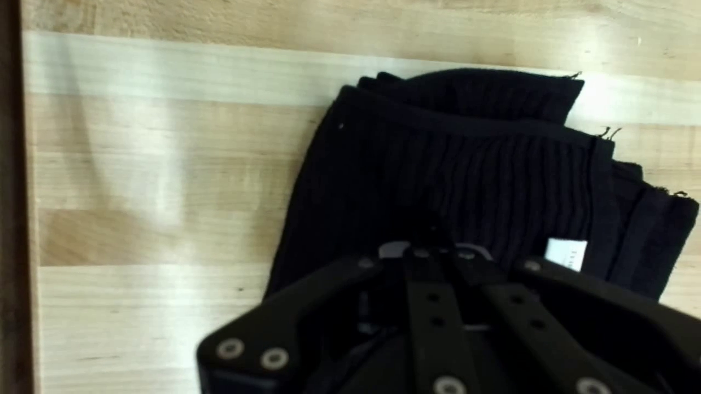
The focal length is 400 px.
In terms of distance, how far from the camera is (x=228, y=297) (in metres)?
0.199

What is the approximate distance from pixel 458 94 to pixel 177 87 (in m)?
0.131

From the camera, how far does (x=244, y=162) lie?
195 mm

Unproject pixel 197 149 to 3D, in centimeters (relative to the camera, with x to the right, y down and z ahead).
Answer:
(-7.3, -2.4, 19.1)

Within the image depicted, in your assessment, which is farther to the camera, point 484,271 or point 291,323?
point 484,271

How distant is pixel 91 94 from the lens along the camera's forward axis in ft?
0.592

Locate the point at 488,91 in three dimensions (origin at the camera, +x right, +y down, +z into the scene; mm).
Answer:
(65, -52, 192)

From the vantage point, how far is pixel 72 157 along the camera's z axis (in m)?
0.181

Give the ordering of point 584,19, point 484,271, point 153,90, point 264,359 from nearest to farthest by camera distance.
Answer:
1. point 264,359
2. point 484,271
3. point 153,90
4. point 584,19

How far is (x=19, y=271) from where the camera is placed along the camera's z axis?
0.188m

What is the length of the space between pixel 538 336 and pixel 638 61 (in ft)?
0.721

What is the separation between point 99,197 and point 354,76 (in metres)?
0.133

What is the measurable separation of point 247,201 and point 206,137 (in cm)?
3.6

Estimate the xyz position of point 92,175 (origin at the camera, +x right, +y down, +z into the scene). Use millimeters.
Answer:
(-118, -11, 183)

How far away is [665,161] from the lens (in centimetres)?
24.0

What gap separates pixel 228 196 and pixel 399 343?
13.0cm

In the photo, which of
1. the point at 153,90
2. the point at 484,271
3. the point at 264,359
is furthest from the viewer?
the point at 153,90

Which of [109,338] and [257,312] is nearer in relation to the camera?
[257,312]

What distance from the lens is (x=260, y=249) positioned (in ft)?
0.656

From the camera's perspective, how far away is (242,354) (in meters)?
0.084

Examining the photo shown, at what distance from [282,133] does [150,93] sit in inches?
2.45

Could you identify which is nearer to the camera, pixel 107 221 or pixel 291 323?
pixel 291 323

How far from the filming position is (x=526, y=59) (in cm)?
21.7
